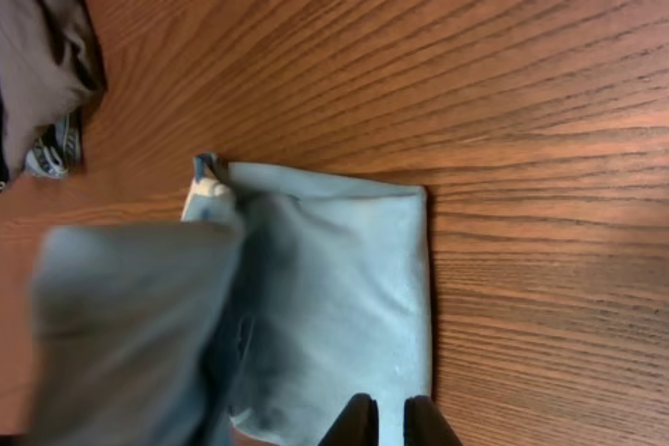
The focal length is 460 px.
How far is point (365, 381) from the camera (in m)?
0.270
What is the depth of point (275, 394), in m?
0.325
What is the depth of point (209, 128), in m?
0.324
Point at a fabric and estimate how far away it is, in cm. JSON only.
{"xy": [49, 71], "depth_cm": 37.0}
